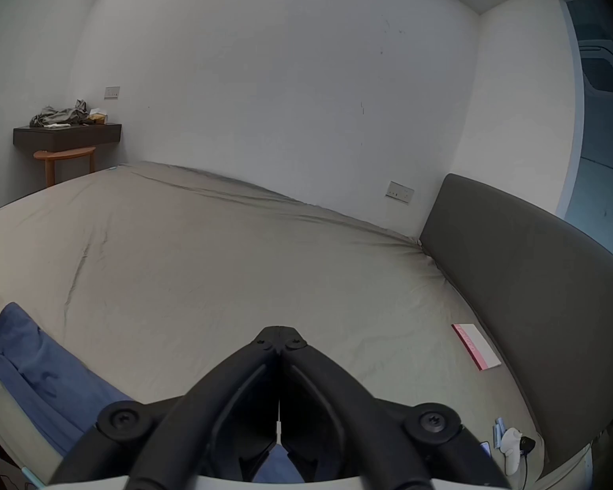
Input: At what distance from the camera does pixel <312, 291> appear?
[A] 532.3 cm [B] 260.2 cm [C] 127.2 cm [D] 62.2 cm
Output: D
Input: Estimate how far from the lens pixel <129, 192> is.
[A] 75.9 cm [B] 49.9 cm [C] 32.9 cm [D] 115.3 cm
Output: A
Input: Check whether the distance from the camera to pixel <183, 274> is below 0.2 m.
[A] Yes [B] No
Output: B
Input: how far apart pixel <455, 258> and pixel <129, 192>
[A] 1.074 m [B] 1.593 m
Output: B
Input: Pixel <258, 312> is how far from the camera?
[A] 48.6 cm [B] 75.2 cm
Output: A
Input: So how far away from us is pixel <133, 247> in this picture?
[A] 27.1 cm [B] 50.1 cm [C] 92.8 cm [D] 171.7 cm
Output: B
